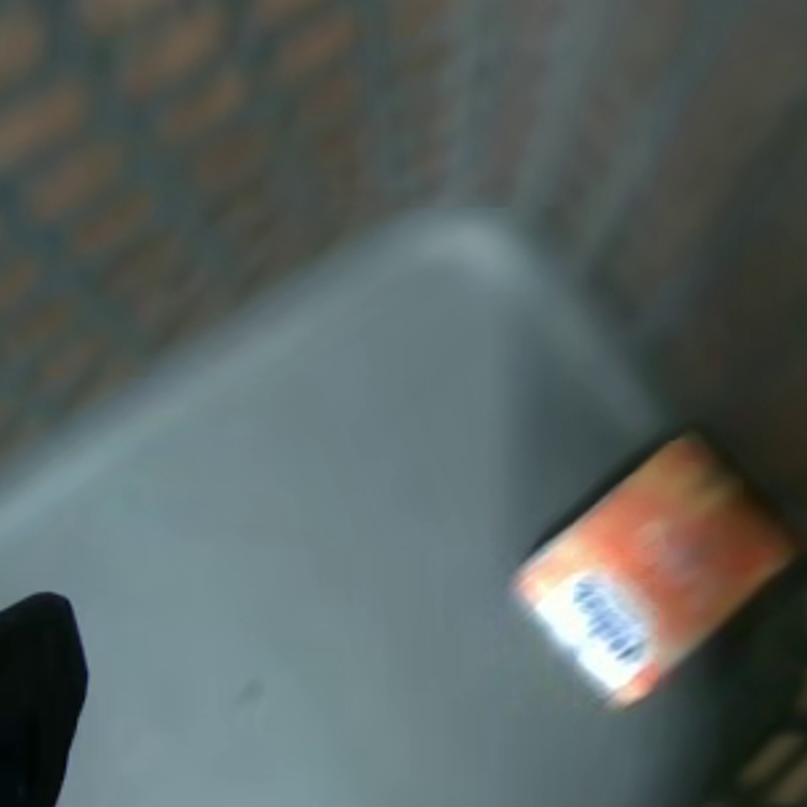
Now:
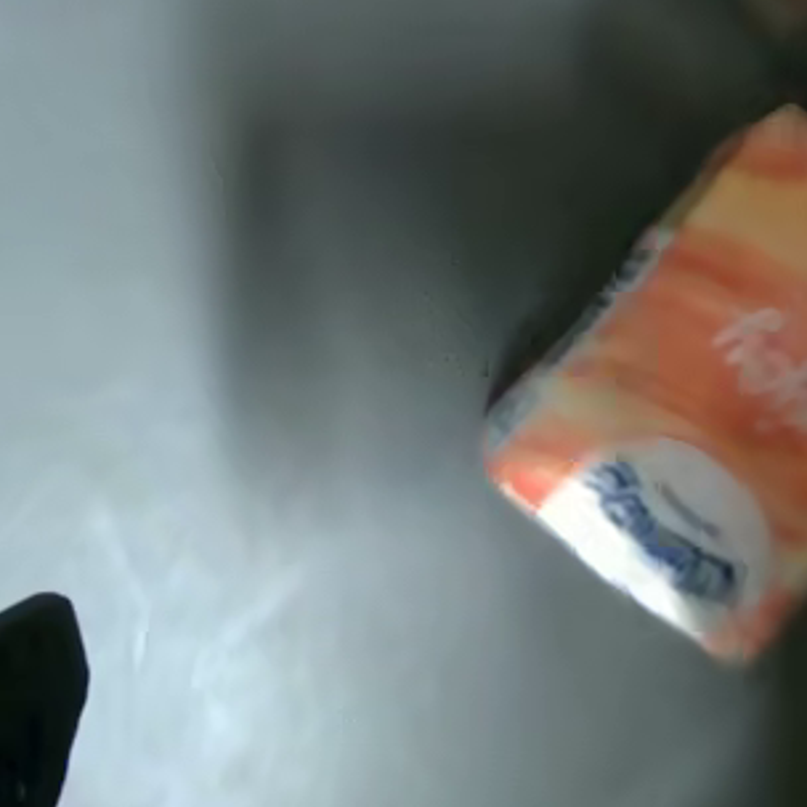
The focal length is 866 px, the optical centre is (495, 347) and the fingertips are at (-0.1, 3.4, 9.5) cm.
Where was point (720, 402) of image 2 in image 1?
[636, 562]
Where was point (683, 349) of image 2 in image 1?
[619, 536]
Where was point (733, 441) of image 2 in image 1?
[641, 582]
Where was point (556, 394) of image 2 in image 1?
[554, 550]
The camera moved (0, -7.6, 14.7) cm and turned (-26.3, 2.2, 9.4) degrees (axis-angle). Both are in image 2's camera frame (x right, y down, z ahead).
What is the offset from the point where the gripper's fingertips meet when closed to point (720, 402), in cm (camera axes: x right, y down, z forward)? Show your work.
In image 1: (636, 562)
Lens distortion: small
Corrected for the turn = (636, 562) rotated by (26.3, -2.2, -9.4) degrees = (601, 136)
Disparity in y = 136 - 402 = -266 px
Pixels from centre = 136 - 347 = -211 px
Depth = (focal length * move down - pixels from centre * move ahead) / disparity = (866 * (-7.6) - (-211) * 14.7) / (-266) = (-6581.6 - (-3101.7)) / (-266) = -3479.9 / (-266) = 13.1 cm
Right of the camera = (x - centre x) * depth / focal length = (720 - 495) * 13.1 / 866 = 3.4 cm
Down from the camera = (y - centre y) * depth / focal length = (402 - 347) * 13.1 / 866 = 0.8 cm
Offset = (right, down, depth) - fingertips = (3.4, 0.8, 13.1) - (-0.1, 3.4, 9.5) = (3.5, -2.6, 3.6) cm
If I closed now, would that point be between the fingertips? no
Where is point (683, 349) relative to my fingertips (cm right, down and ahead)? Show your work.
In image 1: (619, 536)
Lens distortion: small
Corrected for the turn = (619, 536) rotated by (26.3, -2.2, -9.4) degrees = (582, 113)
Disparity in y = 113 - 349 = -236 px
Pixels from centre = 113 - 347 = -234 px
Depth = (focal length * move down - pixels from centre * move ahead) / disparity = (866 * (-7.6) - (-234) * 14.7) / (-236) = (-6581.6 - (-3439.8)) / (-236) = -3141.8 / (-236) = 13.3 cm
Right of the camera = (x - centre x) * depth / focal length = (683 - 495) * 13.3 / 866 = 2.9 cm
Down from the camera = (y - centre y) * depth / focal length = (349 - 347) * 13.3 / 866 = 0.0 cm
Offset = (right, down, depth) - fingertips = (2.9, 0.0, 13.3) - (-0.1, 3.4, 9.5) = (3.0, -3.4, 3.8) cm
If I closed now, would that point be between the fingertips? no
